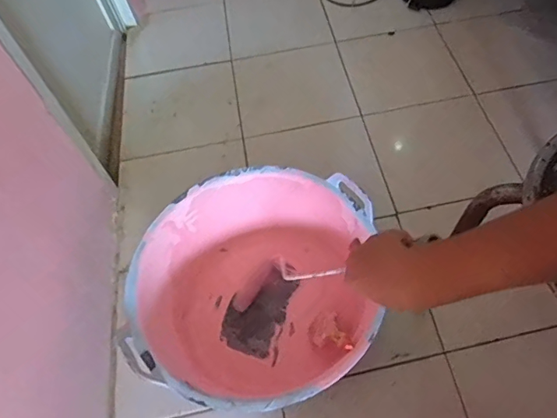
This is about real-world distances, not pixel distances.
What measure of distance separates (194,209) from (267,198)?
0.137 metres

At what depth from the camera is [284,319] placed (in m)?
0.932

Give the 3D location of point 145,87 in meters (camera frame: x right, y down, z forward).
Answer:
(-0.360, -0.337, 1.339)

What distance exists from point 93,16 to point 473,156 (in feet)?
3.770

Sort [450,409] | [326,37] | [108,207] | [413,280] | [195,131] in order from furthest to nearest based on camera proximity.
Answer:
[326,37], [195,131], [108,207], [450,409], [413,280]

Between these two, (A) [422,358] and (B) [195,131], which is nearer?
(A) [422,358]

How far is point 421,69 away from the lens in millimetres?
1338

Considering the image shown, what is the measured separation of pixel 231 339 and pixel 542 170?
2.053ft

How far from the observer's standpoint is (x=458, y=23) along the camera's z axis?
129.9 centimetres

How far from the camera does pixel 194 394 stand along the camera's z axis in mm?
715

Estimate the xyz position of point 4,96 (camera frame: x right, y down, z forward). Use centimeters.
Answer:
(-40.3, -16.9, 74.8)

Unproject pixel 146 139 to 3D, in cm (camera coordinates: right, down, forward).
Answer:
(-33.8, -18.3, 127.4)

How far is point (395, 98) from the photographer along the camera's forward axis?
4.555ft

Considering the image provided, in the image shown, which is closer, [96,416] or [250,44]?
[96,416]

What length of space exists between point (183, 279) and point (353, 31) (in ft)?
3.008

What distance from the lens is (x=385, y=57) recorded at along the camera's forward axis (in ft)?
4.513

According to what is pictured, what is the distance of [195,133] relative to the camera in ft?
4.050

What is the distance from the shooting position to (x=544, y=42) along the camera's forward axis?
1.209m

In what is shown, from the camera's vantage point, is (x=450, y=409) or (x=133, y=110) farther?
(x=133, y=110)

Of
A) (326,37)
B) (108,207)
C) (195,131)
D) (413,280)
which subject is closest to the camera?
(413,280)

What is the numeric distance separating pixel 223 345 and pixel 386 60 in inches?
37.03

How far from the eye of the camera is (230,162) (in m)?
1.176

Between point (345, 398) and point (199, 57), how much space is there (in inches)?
46.22
